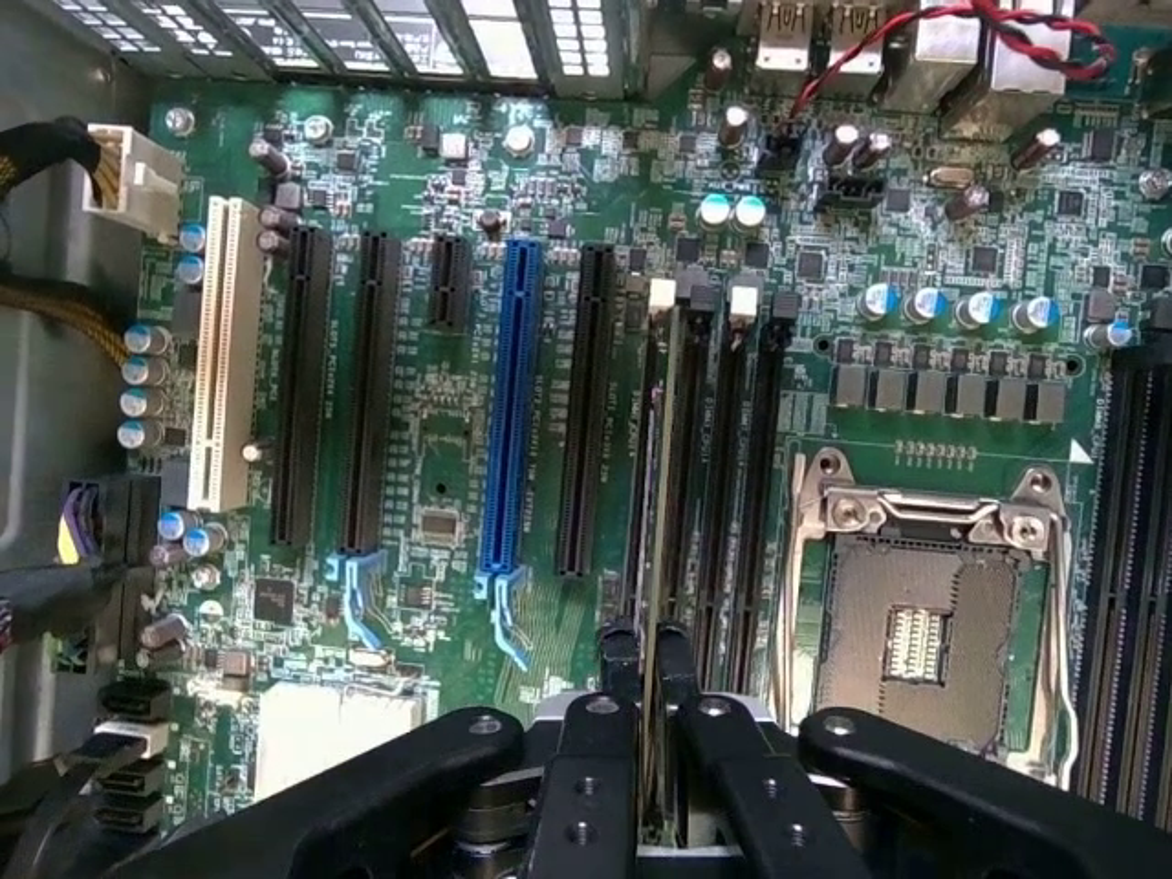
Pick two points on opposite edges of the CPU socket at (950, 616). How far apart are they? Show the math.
Real size ≈ 7.5 cm
Opposite edges: (782, 603), (1067, 625)
Apparent size = √((1067 - 782)² + (625 - 603)²) = 286 px
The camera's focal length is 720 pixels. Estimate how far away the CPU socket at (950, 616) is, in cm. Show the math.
Depth = focal length × real size / apparent size = 720 × 7.5 / 286 = 18.9 cm
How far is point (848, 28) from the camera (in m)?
0.18
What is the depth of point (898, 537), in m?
0.19
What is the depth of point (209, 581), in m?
0.21
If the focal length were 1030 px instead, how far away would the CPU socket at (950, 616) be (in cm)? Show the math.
Depth = focal length × real size / apparent size = 1030 × 7.5 / 286 = 27.0 cm
